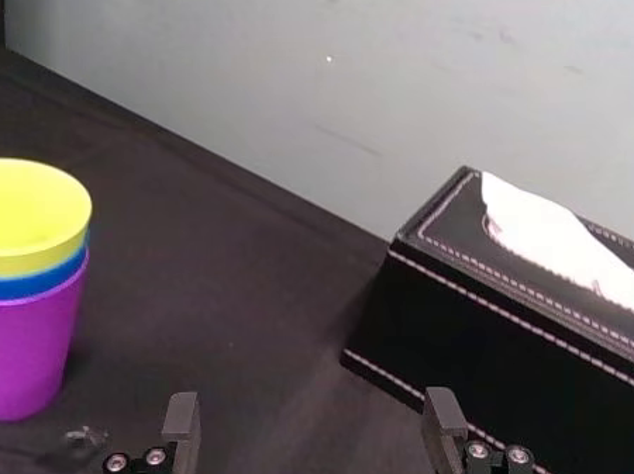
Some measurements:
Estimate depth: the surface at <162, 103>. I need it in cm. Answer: 84.5 centimeters
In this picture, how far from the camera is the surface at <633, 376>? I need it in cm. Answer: 25.1 centimeters
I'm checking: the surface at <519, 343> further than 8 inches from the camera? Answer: yes
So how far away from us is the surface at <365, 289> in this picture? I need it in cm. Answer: 39.7 centimeters
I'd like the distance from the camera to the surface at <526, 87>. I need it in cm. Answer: 60.1 centimeters
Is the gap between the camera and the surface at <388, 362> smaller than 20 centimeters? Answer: no
